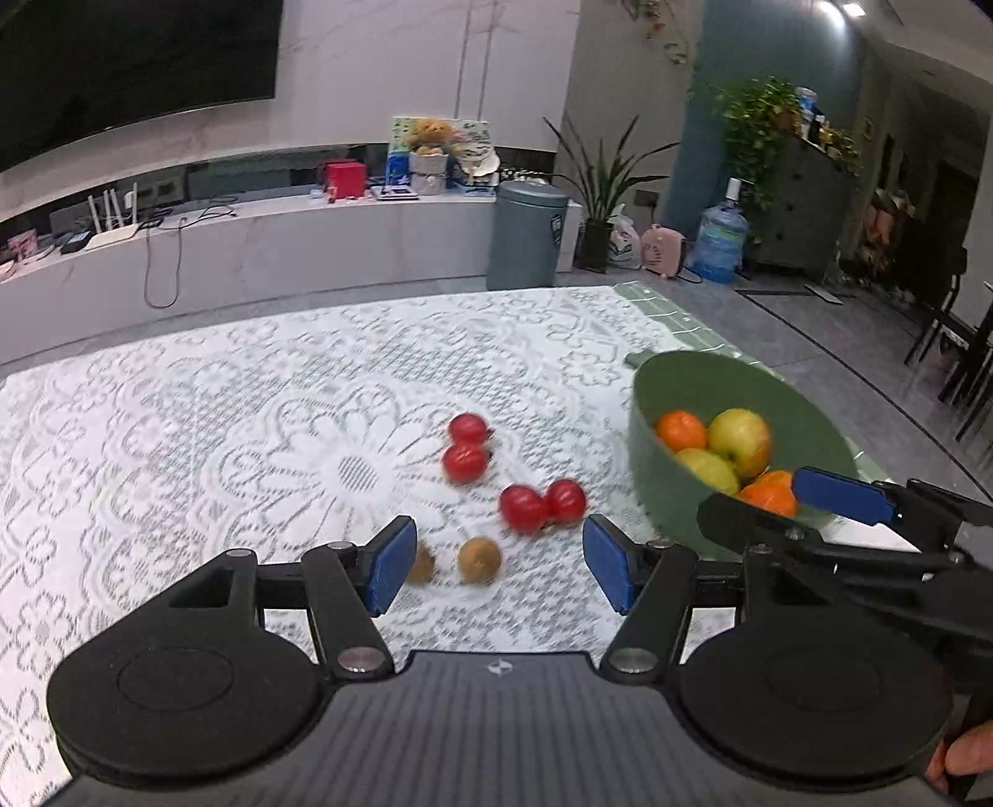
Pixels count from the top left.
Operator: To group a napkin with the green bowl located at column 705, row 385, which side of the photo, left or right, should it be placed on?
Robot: Right.
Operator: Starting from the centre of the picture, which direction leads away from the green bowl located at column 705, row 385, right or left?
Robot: Left.
